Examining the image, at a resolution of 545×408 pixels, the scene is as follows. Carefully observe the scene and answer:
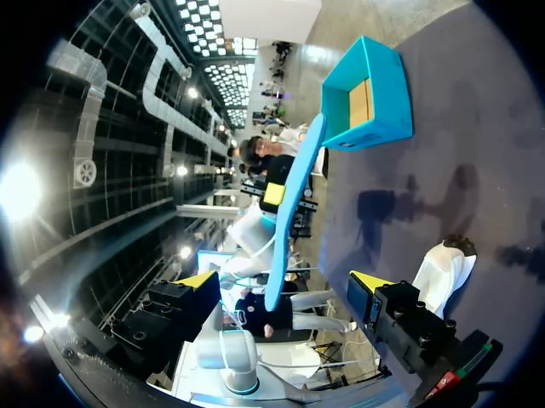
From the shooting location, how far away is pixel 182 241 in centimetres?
607.3

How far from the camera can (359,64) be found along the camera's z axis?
16.59 inches

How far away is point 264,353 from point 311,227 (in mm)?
2618

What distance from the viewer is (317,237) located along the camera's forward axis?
327.5 cm

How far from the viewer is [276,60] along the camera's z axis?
203.27 inches

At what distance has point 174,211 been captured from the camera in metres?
5.535

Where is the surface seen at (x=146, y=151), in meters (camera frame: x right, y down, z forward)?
(-4.107, -1.714, 3.993)

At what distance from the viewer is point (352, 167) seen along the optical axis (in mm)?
678

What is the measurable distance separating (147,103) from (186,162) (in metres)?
3.027

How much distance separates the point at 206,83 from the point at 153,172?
4.410 m

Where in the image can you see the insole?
(284,210)

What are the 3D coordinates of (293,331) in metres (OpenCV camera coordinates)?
(0.158, 2.182, 2.637)

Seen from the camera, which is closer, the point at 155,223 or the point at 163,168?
the point at 155,223

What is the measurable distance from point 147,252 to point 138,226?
860 millimetres

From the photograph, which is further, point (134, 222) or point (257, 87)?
point (257, 87)

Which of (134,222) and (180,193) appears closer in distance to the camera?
(134,222)

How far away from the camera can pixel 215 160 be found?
23.552 ft

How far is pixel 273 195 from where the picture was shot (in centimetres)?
23.2
